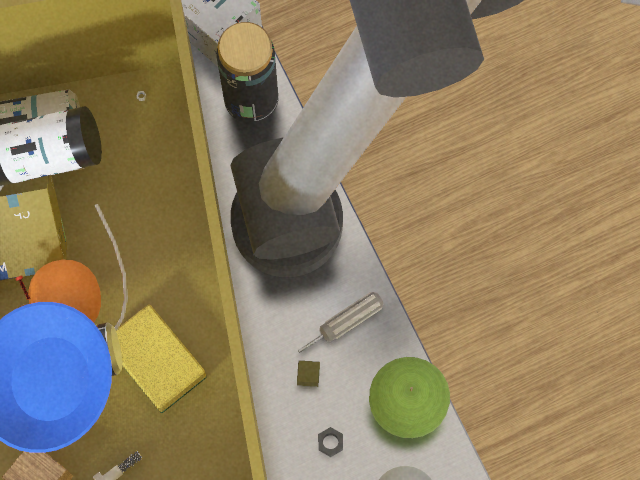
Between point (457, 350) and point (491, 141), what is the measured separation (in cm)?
33.5

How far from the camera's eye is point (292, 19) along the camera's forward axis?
272.4 centimetres

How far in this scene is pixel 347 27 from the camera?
272.0cm

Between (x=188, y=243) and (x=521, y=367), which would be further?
(x=521, y=367)

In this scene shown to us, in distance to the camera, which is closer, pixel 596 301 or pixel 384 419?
pixel 384 419

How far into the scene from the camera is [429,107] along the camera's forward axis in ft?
8.797

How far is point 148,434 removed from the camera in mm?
1800

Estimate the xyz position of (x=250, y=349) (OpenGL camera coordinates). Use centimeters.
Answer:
(-7.4, -11.6, -182.8)

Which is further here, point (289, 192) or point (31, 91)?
point (31, 91)

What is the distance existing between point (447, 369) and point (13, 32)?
1.032 meters

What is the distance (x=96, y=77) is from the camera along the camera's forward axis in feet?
6.271

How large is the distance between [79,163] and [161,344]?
0.216 m

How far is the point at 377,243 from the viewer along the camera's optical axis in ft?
8.598

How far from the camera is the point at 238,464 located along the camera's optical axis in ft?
5.876

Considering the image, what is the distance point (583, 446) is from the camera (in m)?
2.532

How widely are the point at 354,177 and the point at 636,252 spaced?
443 mm

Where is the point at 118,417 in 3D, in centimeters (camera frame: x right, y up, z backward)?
(-21.1, -18.6, -180.5)
